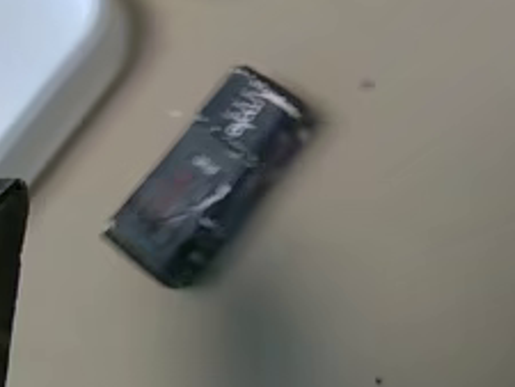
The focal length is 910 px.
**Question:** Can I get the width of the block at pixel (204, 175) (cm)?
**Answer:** I'd put it at 2.1cm.

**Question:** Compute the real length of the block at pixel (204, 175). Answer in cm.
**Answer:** About 4.3cm.

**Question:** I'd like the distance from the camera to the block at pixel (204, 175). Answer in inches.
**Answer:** I'd estimate 6.6in.

